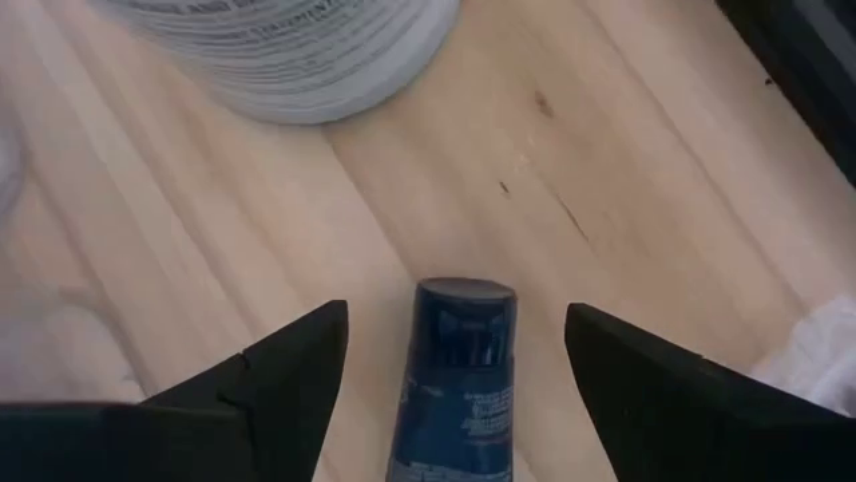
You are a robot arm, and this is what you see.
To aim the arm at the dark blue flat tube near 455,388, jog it 3 millimeters to the left and 19 millimeters down.
